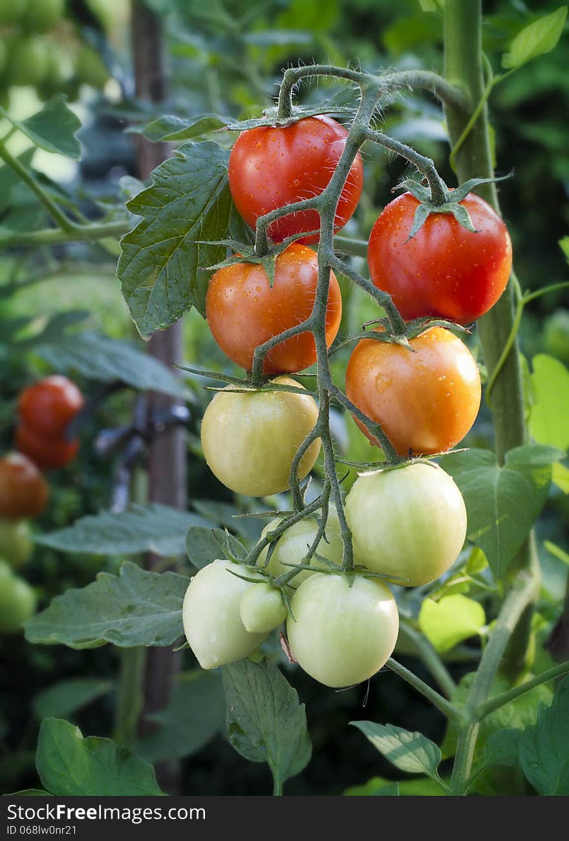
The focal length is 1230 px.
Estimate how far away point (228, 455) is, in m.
0.388
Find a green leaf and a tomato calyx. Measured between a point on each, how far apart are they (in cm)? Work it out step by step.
Green leaf: pixel (176, 236), depth ≈ 40.7 cm
Tomato calyx: pixel (447, 202), depth ≈ 38.3 cm
Offset across the image ≈ 8.7 cm
Depth offset = 40.7 − 38.3 = 2.4 cm
Distance = √(offset across the image² + depth offset²) = √(8.7² + 2.4²) = 9.0 cm
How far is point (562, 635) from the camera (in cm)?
51.8
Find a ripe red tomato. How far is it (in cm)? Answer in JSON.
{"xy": [440, 259], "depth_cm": 38.0}
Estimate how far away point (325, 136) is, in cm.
39.3
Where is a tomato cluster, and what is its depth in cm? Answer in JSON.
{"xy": [377, 386], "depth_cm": 37.2}
